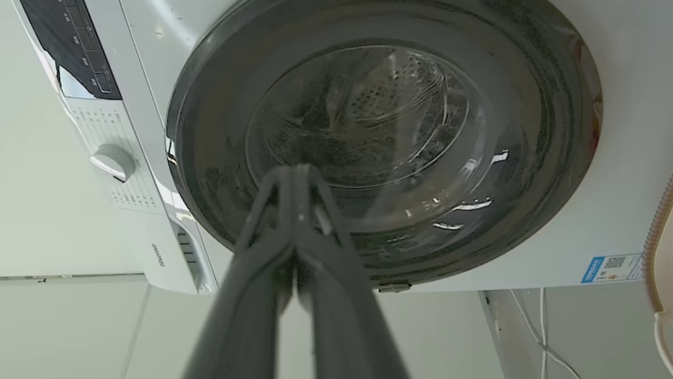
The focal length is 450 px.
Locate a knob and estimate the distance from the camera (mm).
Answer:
(112,161), 546 mm

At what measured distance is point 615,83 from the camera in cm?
50.9

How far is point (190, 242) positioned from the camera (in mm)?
659

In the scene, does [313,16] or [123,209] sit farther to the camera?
[123,209]

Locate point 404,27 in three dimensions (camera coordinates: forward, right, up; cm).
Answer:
(42.6, 6.4, 15.5)

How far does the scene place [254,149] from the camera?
55.0 cm

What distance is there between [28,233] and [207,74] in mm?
1413

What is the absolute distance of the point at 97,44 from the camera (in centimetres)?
44.1

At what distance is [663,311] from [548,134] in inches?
10.31

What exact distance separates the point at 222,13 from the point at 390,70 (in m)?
0.200

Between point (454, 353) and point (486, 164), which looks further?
point (454, 353)

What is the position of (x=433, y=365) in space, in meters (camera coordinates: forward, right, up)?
(1.441, 0.287, -0.530)

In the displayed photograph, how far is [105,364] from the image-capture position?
1367 mm

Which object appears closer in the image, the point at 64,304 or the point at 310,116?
the point at 310,116

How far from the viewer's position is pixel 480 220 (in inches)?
24.33

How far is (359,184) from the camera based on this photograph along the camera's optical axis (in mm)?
644

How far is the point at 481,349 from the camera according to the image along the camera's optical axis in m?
1.477
